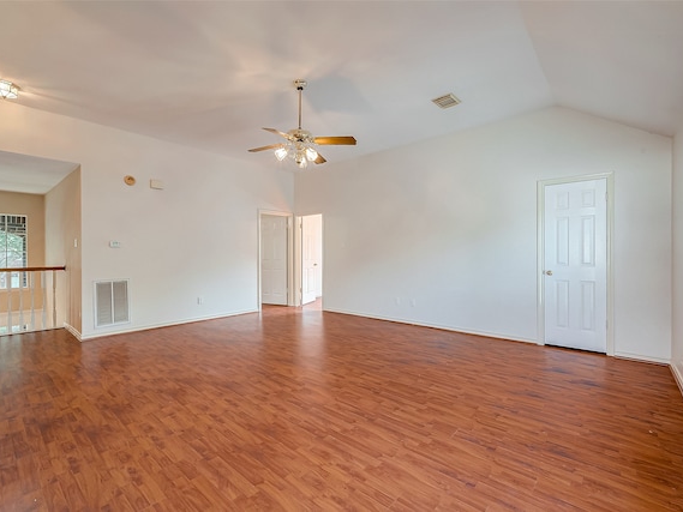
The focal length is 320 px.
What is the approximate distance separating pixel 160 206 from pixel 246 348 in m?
2.84

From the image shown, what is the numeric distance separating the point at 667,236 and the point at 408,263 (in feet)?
10.4

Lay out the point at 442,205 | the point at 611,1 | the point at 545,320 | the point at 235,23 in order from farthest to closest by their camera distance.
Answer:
the point at 442,205, the point at 545,320, the point at 235,23, the point at 611,1

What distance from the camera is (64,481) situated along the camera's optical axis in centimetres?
179

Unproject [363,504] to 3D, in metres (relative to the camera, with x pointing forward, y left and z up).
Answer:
(1.59, -0.11, -1.24)

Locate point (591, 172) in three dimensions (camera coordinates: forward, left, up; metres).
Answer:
(3.74, -3.00, 1.01)

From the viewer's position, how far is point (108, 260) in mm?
4763

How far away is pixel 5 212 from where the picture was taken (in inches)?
279

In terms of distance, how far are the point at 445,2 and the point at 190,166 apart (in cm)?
473

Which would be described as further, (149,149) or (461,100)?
(149,149)

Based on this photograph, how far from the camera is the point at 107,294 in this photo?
4759mm

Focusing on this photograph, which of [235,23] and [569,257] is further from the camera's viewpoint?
[569,257]

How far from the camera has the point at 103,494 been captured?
66.4 inches

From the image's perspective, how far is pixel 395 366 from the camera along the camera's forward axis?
11.4ft

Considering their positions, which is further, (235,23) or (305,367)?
(305,367)

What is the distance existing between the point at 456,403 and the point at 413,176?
372 cm

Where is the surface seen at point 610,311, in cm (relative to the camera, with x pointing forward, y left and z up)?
(364, -315, -65)

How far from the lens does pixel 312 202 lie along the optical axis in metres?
6.89

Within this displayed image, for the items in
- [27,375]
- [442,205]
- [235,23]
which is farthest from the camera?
[442,205]

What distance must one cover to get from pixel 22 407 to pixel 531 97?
5867mm

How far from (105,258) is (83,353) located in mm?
1372

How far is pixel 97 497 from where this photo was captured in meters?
1.67

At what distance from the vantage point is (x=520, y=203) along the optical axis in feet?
13.9
